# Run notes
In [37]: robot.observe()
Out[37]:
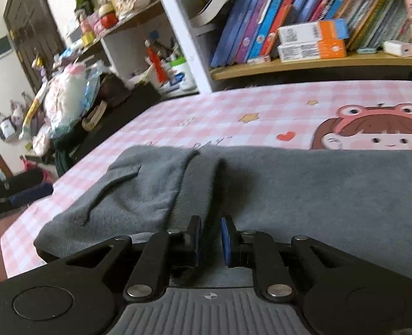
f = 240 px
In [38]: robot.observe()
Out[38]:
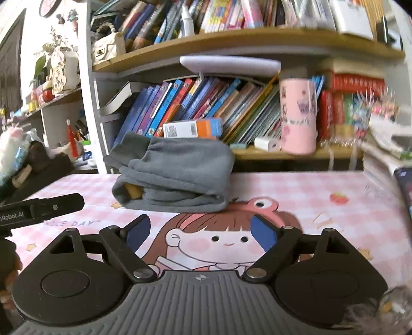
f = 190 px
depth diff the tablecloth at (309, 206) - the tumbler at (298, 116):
-8 cm
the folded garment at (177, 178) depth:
28 cm
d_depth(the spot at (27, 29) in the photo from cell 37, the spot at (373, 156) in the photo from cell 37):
122 cm
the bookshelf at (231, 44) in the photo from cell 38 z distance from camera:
39 cm
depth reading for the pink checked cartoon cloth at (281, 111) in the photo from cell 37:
36 cm
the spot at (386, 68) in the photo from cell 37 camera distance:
34 cm
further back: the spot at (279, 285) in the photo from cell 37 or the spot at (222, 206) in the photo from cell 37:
the spot at (222, 206) in the photo from cell 37
